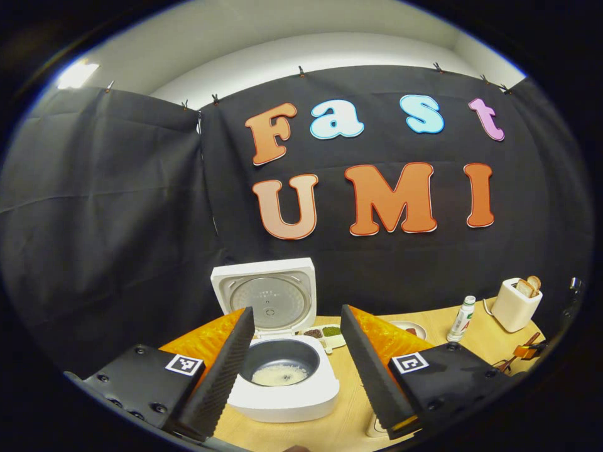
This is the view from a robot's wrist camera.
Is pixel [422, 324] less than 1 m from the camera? yes
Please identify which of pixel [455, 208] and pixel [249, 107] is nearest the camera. pixel [455, 208]
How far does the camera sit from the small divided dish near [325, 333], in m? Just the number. 0.657
